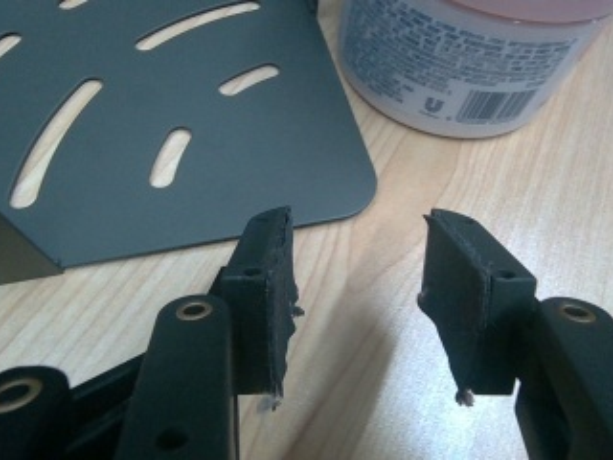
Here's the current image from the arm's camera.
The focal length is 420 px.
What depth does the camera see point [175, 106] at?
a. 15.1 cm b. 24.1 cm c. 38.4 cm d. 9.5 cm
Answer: a
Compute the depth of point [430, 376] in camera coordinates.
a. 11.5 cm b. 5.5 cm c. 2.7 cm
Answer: a
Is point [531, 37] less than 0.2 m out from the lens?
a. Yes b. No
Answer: a
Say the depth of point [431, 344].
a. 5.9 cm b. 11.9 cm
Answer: b
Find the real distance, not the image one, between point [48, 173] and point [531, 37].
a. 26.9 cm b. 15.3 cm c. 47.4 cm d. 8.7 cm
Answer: b
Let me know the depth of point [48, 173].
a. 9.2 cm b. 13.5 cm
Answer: b
